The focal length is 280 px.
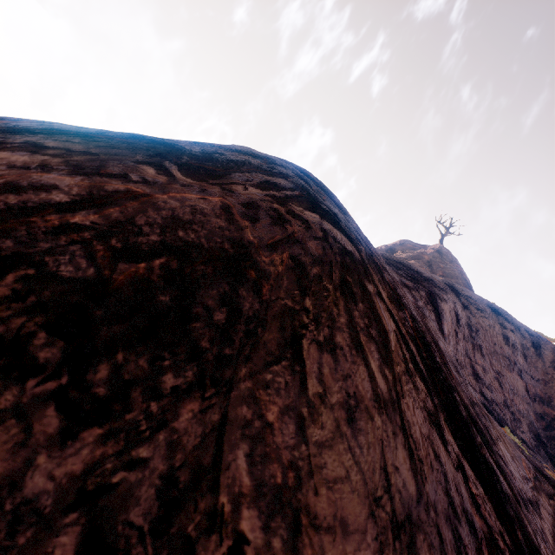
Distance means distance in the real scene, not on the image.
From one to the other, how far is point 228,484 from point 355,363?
1.46ft

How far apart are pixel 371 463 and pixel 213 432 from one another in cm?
40

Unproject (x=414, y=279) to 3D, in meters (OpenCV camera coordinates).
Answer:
(4.51, 0.07, 9.10)

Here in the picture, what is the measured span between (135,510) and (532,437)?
15159 millimetres

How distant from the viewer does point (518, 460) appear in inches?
182

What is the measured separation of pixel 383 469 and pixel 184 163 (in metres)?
1.10

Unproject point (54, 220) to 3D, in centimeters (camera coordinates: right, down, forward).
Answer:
(-49, -12, 61)

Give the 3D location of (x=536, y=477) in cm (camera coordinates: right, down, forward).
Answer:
(435, 336, 466)

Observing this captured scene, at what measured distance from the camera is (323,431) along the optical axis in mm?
610

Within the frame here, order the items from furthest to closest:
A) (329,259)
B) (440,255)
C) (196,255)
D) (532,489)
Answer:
(440,255) > (532,489) > (329,259) > (196,255)

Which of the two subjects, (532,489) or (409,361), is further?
(532,489)

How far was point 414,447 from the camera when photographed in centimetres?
78

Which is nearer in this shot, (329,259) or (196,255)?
(196,255)

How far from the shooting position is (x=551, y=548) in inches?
137

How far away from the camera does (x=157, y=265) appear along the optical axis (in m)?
0.62

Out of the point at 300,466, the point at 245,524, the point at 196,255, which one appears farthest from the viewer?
the point at 196,255

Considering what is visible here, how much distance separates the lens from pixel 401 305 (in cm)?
145

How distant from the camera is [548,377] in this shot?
13.2 metres

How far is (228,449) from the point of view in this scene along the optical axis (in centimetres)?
49

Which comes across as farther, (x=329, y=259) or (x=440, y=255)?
(x=440, y=255)

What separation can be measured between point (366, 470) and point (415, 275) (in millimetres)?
10623

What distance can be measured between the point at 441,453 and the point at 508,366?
14.8 meters

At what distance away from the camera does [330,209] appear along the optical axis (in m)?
1.40
